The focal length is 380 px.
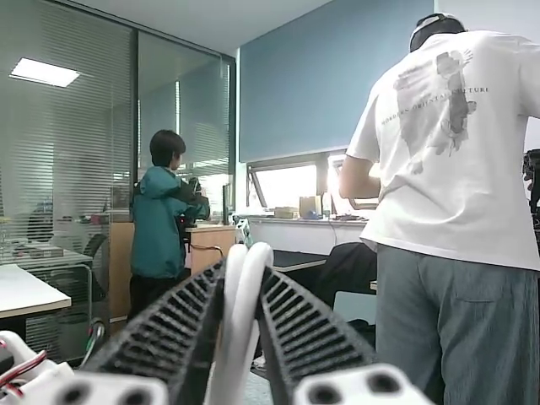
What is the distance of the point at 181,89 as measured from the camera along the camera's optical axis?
311.0 cm

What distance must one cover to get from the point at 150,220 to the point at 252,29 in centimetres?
192.0

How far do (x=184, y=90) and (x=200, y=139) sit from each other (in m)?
0.412

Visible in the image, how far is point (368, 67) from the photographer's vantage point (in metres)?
2.437

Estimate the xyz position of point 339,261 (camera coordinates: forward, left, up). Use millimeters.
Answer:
(1981, -388, -331)

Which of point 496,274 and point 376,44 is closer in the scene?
point 496,274

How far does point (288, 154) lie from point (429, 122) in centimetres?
208.1

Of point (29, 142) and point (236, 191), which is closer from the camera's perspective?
point (29, 142)

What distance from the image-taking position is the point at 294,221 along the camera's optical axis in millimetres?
2709

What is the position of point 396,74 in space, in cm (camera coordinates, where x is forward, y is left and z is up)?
(89.9, -30.8, 28.9)

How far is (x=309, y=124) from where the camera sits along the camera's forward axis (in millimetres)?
2764

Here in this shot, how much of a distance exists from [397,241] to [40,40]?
259.7 centimetres

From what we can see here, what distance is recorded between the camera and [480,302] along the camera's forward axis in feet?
2.323

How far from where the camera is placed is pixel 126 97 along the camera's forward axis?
275.5 centimetres

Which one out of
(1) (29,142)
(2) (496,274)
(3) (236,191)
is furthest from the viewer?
(3) (236,191)

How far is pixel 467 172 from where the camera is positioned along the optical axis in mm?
744

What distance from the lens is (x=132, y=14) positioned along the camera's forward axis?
281.9cm

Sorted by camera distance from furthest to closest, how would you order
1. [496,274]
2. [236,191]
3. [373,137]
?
[236,191]
[373,137]
[496,274]

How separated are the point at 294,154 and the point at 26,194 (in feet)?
5.725

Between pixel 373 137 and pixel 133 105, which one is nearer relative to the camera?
pixel 373 137

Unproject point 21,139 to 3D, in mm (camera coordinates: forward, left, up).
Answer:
(2295, 1454, 351)

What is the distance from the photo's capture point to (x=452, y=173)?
76.4cm

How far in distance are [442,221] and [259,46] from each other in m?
2.791
